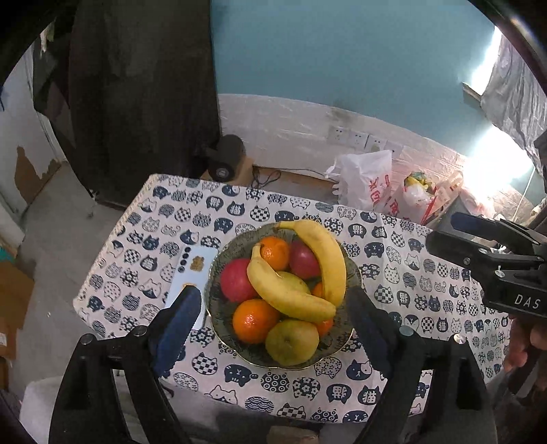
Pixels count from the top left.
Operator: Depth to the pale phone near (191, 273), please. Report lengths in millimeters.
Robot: 357mm
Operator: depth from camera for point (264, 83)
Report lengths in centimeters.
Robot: 70.5cm
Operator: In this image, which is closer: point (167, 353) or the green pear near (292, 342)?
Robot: Point (167, 353)
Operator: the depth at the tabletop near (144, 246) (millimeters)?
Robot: 384mm
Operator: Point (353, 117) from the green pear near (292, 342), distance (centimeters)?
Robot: 83.8cm
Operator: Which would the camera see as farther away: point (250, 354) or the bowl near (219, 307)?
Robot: The bowl near (219, 307)
